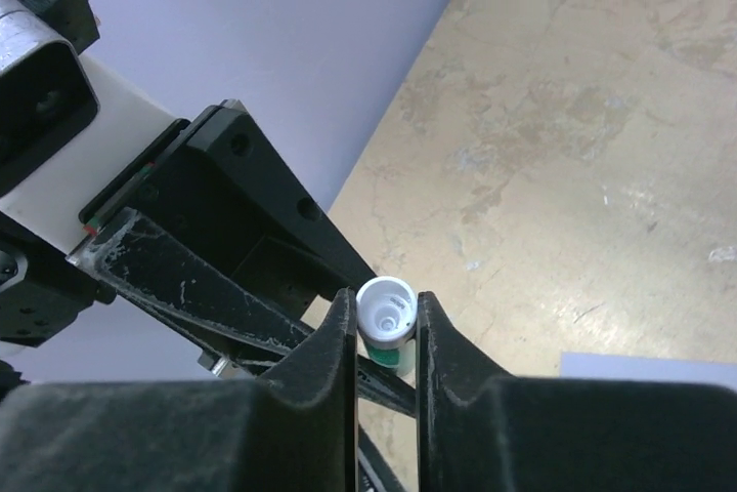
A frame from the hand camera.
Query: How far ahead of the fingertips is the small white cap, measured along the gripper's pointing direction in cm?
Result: 0.6 centimeters
